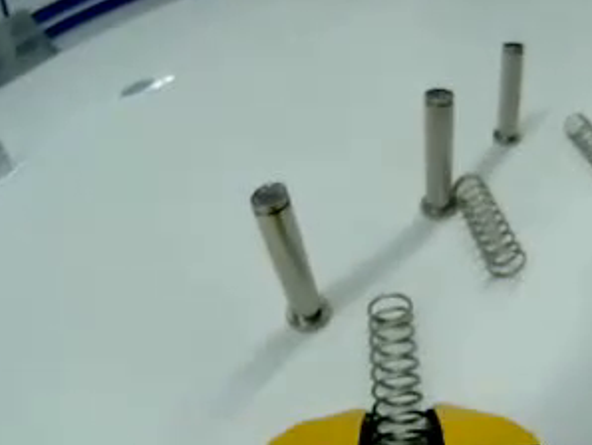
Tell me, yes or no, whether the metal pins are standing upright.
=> Yes, they are upright.
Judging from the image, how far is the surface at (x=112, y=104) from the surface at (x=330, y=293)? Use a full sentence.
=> The real-world distance between the surface at (x=112, y=104) and the surface at (x=330, y=293) is approximately 34.5 cm.
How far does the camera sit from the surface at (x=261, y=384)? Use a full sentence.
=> In camera coordinates, the surface at (x=261, y=384) has a depth of 14.1 cm.
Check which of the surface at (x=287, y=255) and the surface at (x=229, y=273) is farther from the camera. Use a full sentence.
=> Given the surface at (x=287, y=255) and the surface at (x=229, y=273), the farther one from the lens is the surface at (x=229, y=273).
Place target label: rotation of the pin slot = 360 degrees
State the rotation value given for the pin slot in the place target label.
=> The rotation given for the pin slot is 360 degrees.
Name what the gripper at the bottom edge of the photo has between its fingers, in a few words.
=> A metal coil spring.
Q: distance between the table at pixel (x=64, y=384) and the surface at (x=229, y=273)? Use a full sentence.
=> The segment joining the table at pixel (x=64, y=384) and the surface at (x=229, y=273) has a length of 9.4 cm.
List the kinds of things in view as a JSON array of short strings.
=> ["metal pins", "coil springs", "yellow and black gripper fingers", "white surface"]
